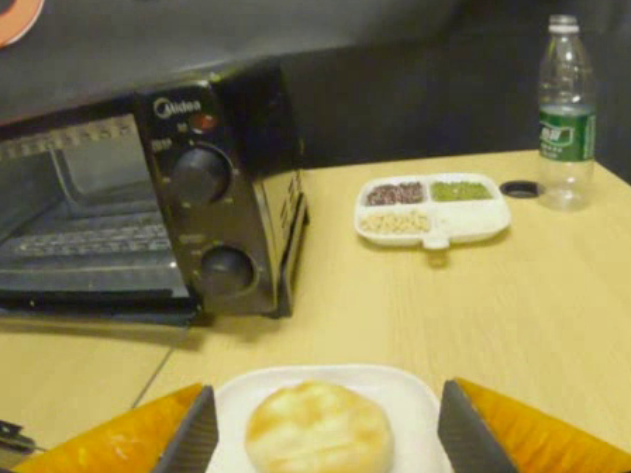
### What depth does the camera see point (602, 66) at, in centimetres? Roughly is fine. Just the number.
58

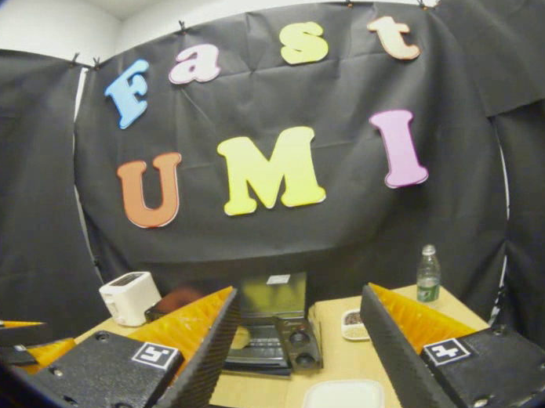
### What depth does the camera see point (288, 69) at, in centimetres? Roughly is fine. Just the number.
88

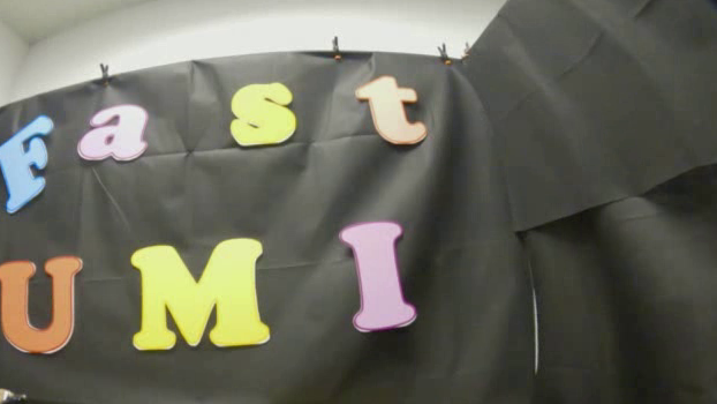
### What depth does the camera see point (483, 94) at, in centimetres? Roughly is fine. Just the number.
120

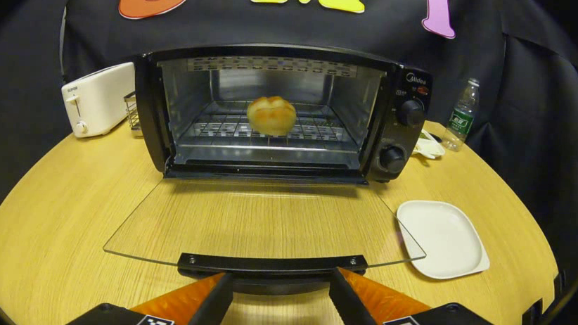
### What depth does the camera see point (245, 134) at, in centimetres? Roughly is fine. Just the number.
31

